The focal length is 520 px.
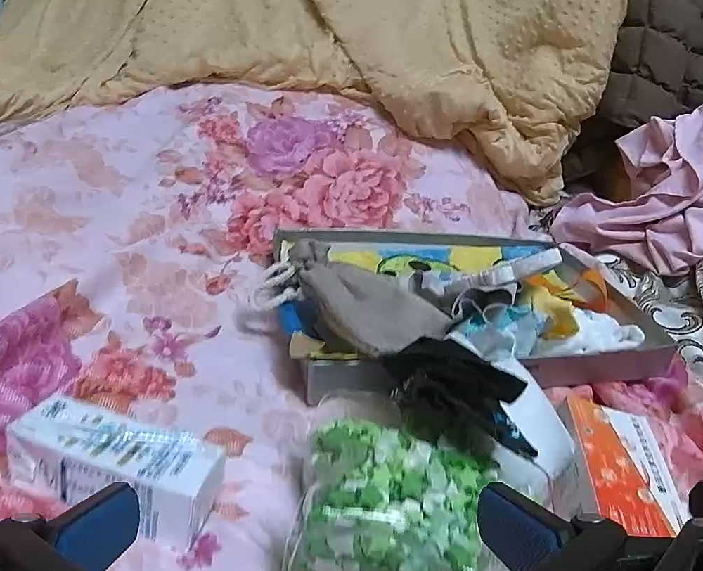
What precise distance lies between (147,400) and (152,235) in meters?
0.234

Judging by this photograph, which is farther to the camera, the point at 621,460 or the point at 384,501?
the point at 621,460

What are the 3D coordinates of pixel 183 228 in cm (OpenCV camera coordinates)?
(-17.4, -6.2, 53.0)

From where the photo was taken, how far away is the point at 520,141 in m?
0.763

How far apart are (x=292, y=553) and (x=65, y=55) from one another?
2.879 ft

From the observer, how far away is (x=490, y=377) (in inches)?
10.52

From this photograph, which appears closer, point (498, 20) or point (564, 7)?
point (564, 7)

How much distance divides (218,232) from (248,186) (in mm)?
105

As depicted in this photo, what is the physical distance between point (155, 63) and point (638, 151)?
745 millimetres

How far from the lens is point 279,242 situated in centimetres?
54.4

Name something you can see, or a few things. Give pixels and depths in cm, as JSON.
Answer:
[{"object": "bedspread", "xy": [34, 213], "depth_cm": 41.0}]

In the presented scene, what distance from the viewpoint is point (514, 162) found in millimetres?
764

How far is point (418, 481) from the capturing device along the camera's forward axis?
0.821 feet

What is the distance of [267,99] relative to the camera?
29.22 inches

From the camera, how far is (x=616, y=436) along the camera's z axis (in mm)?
316

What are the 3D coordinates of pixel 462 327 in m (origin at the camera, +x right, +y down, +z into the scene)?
(0.083, 0.030, 0.387)

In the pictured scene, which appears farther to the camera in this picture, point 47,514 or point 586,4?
point 586,4

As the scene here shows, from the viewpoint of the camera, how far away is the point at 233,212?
0.615 m
